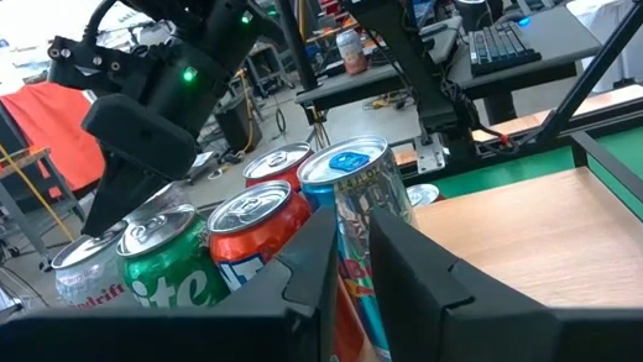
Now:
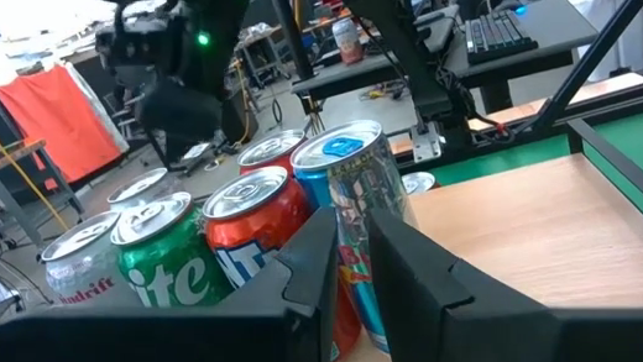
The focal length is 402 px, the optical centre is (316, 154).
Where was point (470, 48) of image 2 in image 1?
[473, 60]
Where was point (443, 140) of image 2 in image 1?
[447, 151]
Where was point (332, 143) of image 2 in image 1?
[338, 158]
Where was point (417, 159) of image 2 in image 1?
[421, 171]
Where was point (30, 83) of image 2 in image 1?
[36, 91]
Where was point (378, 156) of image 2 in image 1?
[385, 171]
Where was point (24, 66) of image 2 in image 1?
[30, 74]
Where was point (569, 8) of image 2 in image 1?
[572, 19]
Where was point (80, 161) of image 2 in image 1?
[85, 169]
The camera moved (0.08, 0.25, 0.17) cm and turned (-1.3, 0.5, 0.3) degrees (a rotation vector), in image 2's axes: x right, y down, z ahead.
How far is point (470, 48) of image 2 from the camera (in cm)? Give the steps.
Same point in image 1: (473, 60)
Lens distortion: small
With the camera's turn undone = (473, 60) rotated by (1.3, -0.5, -0.3) degrees = (469, 50)
Parallax in y = 50 - 48 = 2 px, too small to triangulate
Estimated depth ~ 102.7 cm
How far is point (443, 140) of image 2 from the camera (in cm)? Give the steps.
Same point in image 1: (447, 151)
Lens distortion: small
With the camera's turn undone = (447, 151) rotated by (1.3, -0.5, -0.3) degrees = (443, 141)
Parallax in y = 141 - 140 = 1 px, too small to triangulate
Estimated depth ~ 75.9 cm
